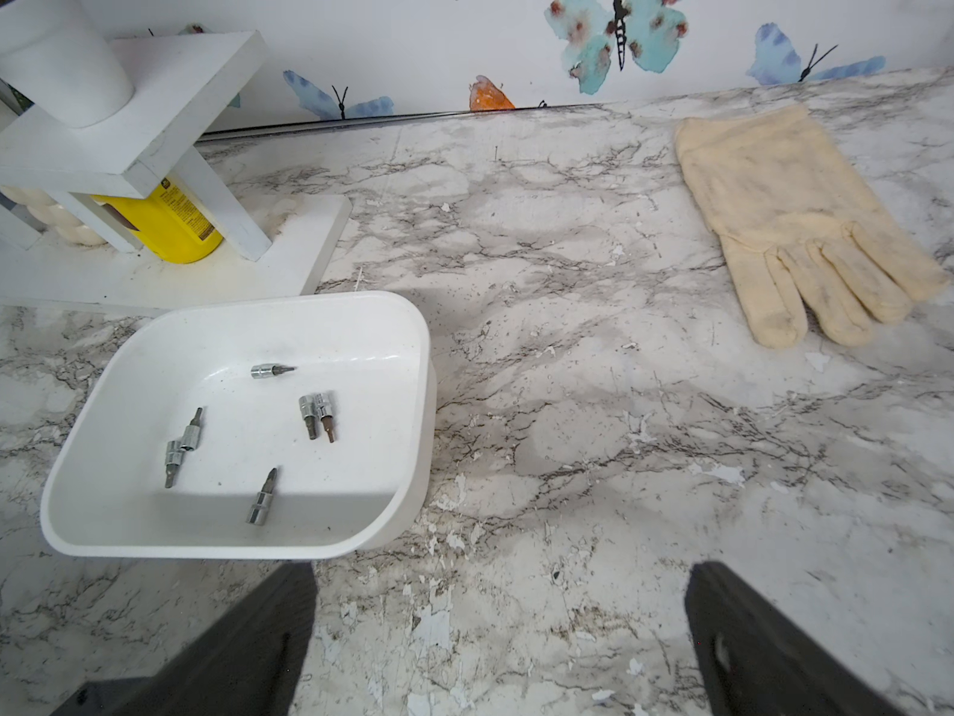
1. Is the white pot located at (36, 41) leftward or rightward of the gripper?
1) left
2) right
1
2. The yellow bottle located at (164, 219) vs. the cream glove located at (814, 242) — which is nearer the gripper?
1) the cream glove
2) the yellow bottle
1
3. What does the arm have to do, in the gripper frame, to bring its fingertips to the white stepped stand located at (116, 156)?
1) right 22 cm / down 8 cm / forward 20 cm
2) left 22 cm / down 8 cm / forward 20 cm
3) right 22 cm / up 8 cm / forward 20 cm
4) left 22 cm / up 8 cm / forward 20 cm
4
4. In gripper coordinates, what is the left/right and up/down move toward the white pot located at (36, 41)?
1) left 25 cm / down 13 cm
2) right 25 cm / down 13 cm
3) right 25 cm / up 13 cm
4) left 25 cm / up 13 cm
4
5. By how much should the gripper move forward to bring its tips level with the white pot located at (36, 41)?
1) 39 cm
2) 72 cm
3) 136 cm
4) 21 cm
4
